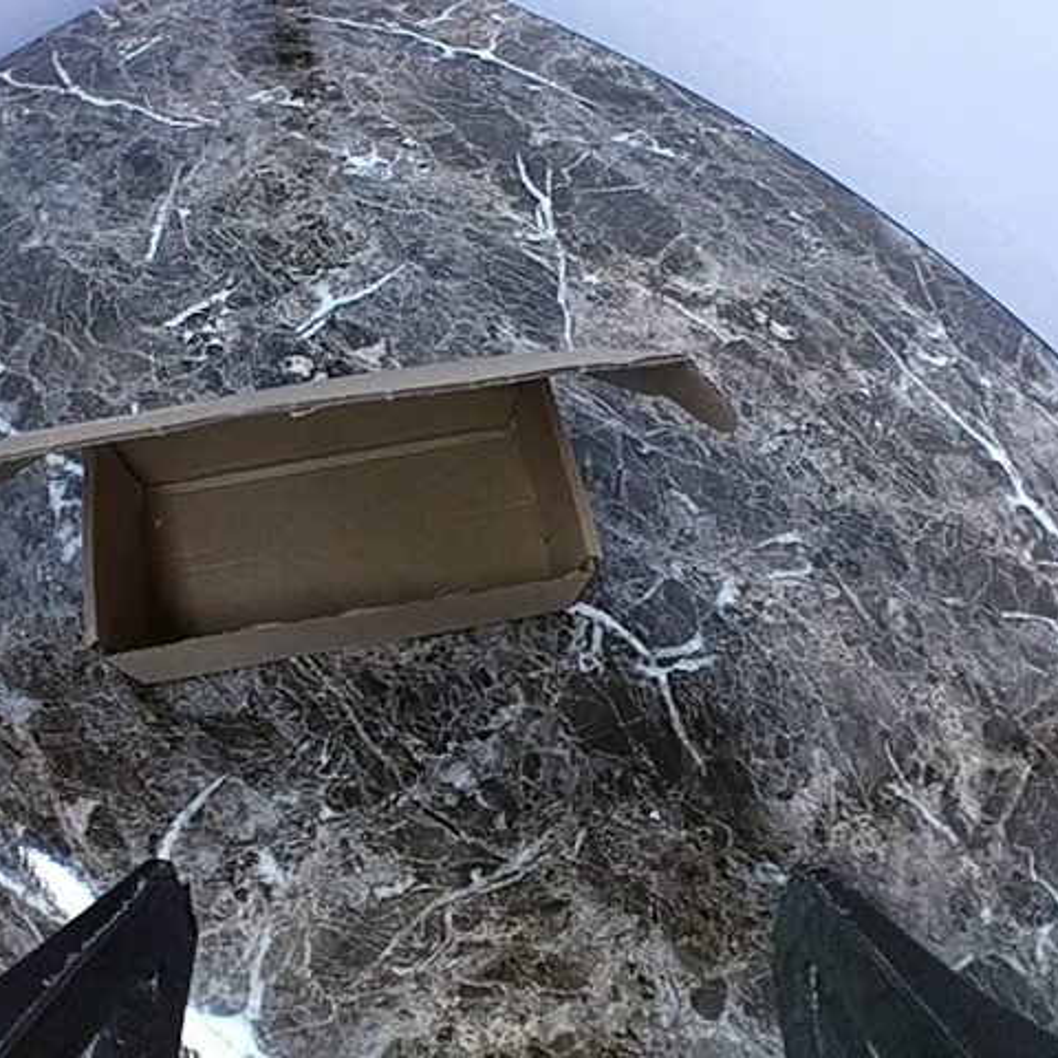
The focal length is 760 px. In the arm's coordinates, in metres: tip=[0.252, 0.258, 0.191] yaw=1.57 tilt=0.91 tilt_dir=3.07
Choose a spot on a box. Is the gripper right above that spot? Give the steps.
Box: at (395, 505)
Going straight down, the gripper lands at: (442, 891)
Error right in the picture ≈ -0.022 m
Error up in the picture ≈ 0.157 m
Picture right, in the arm's axes = (cos(yaw), sin(yaw)) = (cos(1.57), sin(1.57)) = (0.001, 1.000)
Picture up, in the arm's axes = (-sin(yaw), cos(yaw)) = (-1.000, 0.001)
Move = error right * picture right + error up * picture up = -0.022 * (0.001, 1.000) + 0.157 * (-1.000, 0.001) = (-0.157, -0.022) m
Target = tip + move = (0.252, 0.258) + (-0.157, -0.022) = (0.095, 0.236) m
Length of the move = sqrt((-0.157)^2 + (-0.022)^2) = 0.159 m
Lined up (within 0.02 m)? 0.159 >= 0.02, so no
